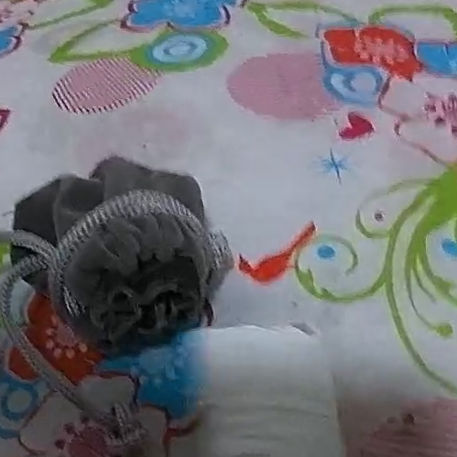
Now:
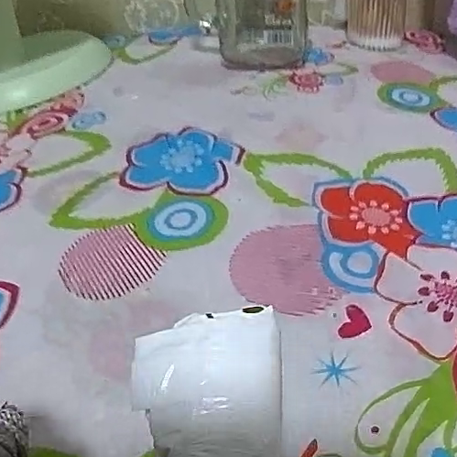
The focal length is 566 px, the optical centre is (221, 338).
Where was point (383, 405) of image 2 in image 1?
[387, 197]
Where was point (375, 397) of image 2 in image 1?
[377, 190]
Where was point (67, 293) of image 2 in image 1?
[59, 111]
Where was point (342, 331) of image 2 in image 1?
[342, 134]
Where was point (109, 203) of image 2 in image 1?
[108, 41]
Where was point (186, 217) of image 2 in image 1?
[185, 47]
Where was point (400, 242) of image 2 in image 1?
[406, 69]
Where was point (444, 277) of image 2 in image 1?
[452, 99]
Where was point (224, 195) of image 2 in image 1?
[225, 30]
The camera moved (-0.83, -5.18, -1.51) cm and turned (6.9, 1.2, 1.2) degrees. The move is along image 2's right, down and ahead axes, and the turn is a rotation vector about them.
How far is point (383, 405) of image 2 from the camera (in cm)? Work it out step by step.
In image 1: (387, 197)
Lens distortion: too large to triangulate
Depth ≈ 20.4 cm
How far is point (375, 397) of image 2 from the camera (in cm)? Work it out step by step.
In image 1: (377, 190)
Lens distortion: too large to triangulate
Depth ≈ 20.7 cm
